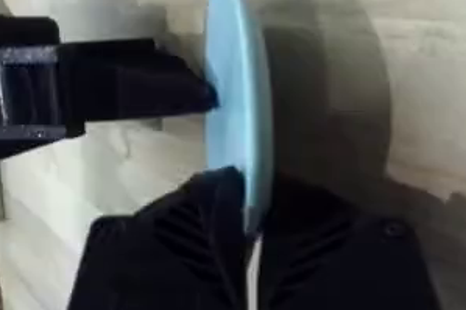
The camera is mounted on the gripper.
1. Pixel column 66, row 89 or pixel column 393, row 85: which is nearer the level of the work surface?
pixel column 393, row 85
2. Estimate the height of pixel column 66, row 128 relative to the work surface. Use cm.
7.1
